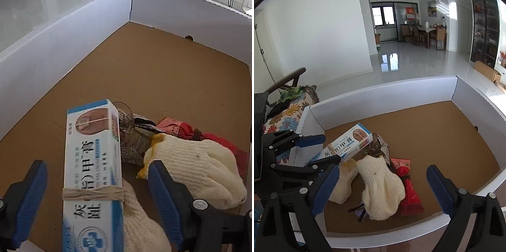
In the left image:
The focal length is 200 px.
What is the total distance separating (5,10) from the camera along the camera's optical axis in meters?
1.752

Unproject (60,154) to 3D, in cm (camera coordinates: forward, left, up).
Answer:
(23.5, 7.7, -3.5)

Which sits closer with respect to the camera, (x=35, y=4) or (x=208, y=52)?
(x=208, y=52)

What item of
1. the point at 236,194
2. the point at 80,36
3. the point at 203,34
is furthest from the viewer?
the point at 203,34

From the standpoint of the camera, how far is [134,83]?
0.316 m

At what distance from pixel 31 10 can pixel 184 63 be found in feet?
6.623

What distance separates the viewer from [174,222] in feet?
0.245

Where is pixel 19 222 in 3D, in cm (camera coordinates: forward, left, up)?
(6.4, 3.8, -3.7)

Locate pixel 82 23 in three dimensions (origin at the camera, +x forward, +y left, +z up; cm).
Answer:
(30.8, 7.0, 17.4)

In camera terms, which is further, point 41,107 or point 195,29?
point 195,29

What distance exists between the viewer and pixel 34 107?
0.275m

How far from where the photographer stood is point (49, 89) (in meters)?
0.294

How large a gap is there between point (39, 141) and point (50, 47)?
0.444 feet

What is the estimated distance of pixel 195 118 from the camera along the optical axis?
0.924 feet

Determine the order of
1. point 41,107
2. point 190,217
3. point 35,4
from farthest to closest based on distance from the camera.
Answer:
point 35,4 → point 41,107 → point 190,217

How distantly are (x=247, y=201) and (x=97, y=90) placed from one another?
0.256 metres

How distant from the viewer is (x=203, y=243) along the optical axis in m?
0.058

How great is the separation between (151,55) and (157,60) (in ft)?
0.057

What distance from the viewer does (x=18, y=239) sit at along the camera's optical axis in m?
0.057

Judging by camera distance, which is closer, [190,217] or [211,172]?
[190,217]

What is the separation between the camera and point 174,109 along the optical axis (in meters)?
0.289

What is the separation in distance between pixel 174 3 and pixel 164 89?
0.211 meters

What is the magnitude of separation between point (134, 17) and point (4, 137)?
385 mm
